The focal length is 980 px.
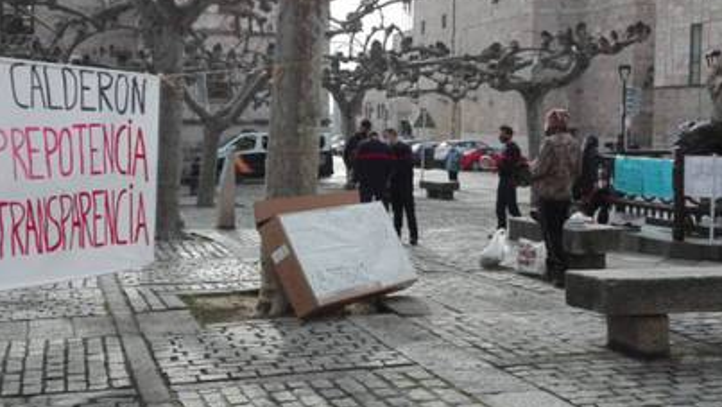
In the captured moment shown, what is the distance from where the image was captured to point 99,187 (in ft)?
22.5

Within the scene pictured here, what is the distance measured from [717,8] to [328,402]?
1510 inches

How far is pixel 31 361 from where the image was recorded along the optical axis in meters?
6.76

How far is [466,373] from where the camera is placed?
6367 mm

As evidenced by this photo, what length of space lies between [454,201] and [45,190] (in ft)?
65.0

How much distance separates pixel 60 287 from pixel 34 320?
6.31 ft

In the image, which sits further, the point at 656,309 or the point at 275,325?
the point at 275,325

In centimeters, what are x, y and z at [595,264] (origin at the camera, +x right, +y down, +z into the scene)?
(254, 66, 1072)

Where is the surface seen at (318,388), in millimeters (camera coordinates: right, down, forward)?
(-263, 1123, 6036)

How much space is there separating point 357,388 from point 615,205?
9.75 m

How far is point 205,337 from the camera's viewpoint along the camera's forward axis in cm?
750

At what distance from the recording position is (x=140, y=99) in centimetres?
721

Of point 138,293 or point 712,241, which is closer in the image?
point 138,293

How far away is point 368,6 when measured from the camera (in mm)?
21765

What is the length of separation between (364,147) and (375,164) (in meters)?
0.29

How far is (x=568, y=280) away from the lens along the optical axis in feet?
22.6

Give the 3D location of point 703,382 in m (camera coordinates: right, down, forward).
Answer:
(2.11, 1.10, 6.14)

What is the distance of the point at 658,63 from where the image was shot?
43516mm

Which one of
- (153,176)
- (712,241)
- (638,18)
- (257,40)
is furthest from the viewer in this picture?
(638,18)

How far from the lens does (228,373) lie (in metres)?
6.38

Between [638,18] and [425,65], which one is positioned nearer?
[425,65]

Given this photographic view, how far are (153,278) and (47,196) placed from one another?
14.6 ft

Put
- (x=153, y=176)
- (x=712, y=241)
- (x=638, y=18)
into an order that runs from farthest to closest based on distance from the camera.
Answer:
(x=638, y=18) > (x=712, y=241) > (x=153, y=176)
